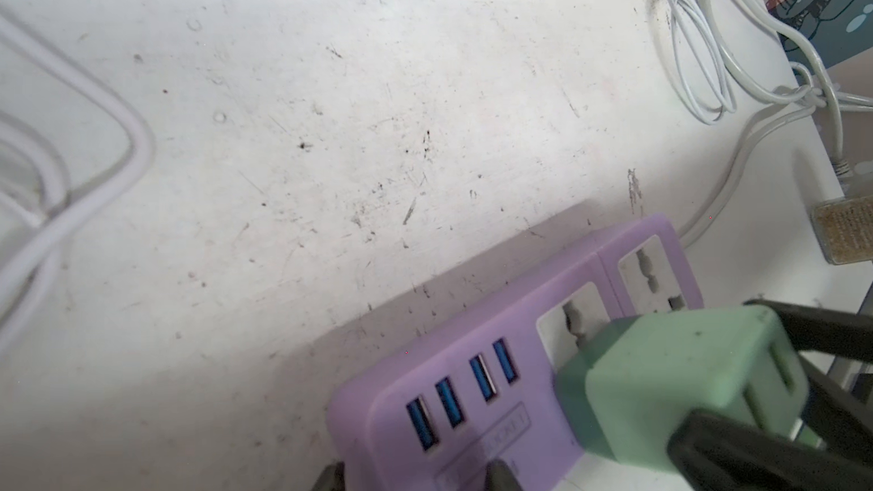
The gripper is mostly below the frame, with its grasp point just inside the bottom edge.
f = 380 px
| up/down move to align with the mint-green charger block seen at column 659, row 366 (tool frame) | 2 centimetres up |
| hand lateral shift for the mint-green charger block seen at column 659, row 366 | 6 centimetres to the right |
